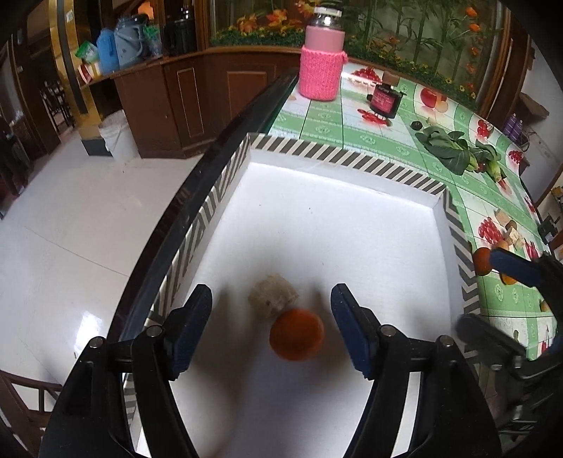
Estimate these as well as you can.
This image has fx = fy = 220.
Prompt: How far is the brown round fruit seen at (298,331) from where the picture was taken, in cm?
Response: 11.5 cm.

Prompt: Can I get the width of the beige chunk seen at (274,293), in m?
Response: 0.026 m.

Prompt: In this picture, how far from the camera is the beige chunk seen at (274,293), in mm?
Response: 123 mm.

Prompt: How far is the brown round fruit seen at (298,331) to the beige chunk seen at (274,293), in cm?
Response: 2.7 cm.

